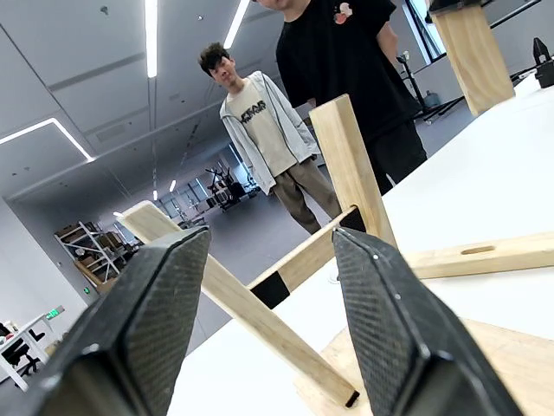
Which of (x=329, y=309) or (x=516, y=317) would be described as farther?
(x=329, y=309)

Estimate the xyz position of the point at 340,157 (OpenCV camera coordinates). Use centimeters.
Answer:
(5.7, -5.8, 23.4)

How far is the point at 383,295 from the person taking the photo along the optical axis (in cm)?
6.1

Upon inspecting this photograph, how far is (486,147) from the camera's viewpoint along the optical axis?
0.593 metres

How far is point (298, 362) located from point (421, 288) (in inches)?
6.20

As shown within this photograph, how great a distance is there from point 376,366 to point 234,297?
118 millimetres

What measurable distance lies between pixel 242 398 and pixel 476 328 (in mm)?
255

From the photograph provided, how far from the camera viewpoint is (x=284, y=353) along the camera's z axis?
0.186m

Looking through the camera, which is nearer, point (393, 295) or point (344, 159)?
point (393, 295)

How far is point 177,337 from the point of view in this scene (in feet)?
0.240

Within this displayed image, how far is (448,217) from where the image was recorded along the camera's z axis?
0.425m

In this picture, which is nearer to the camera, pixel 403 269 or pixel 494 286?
pixel 403 269

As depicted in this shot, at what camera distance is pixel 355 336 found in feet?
0.269

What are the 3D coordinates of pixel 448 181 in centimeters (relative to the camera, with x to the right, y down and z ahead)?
(35.5, -8.3, 54.1)

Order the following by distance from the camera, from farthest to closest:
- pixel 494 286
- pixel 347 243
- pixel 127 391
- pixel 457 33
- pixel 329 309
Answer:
pixel 329 309 > pixel 494 286 > pixel 457 33 > pixel 347 243 > pixel 127 391

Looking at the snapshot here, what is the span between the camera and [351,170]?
0.756 ft

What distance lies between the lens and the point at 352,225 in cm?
23.3

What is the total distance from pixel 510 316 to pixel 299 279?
19.4cm

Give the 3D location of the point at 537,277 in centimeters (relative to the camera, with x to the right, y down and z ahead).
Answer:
(25.2, 5.4, 25.1)

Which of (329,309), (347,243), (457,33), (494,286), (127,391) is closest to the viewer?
(127,391)

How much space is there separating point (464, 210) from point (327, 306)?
0.268 meters

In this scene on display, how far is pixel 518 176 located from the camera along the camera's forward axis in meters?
0.422

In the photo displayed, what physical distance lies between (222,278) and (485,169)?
0.567 m
